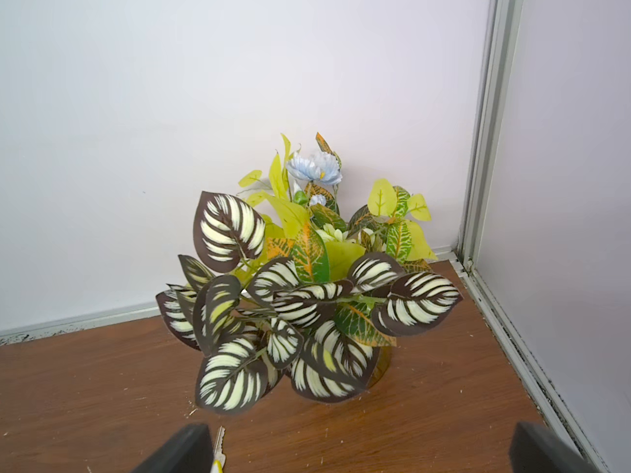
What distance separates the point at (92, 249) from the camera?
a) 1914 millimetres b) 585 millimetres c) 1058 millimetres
b)
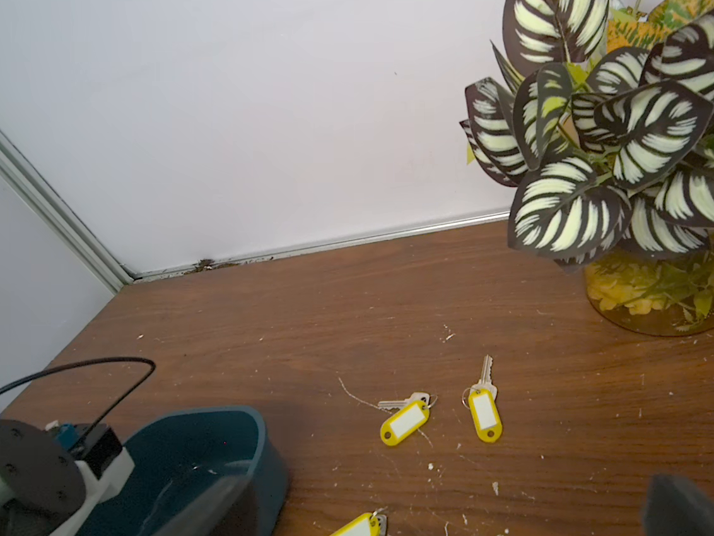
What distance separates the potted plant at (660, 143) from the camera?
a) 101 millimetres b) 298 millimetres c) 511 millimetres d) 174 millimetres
d)
